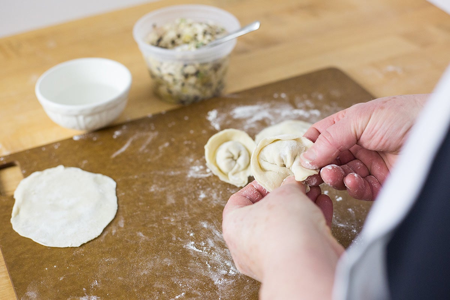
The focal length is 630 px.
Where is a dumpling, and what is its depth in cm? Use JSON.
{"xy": [279, 160], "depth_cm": 53.2}
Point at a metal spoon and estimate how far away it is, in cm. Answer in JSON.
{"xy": [234, 34], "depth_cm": 64.8}
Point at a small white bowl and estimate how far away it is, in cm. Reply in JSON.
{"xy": [84, 92], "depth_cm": 66.2}
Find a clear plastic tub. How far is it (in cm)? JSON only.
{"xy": [186, 63], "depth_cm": 63.9}
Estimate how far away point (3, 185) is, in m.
0.601
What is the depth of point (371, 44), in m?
0.761
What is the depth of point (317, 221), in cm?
44.4
